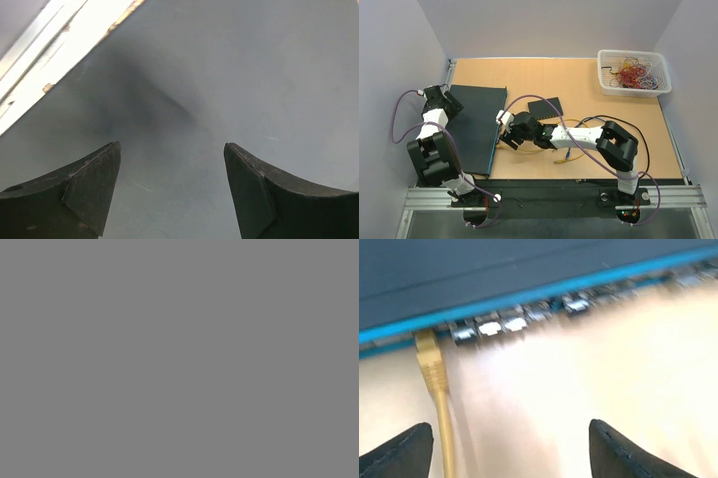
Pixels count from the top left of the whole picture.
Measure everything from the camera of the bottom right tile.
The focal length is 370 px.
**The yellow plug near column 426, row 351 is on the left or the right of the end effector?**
Left.

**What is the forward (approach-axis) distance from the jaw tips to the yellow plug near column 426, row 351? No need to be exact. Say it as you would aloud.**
Fifty-seven millimetres.

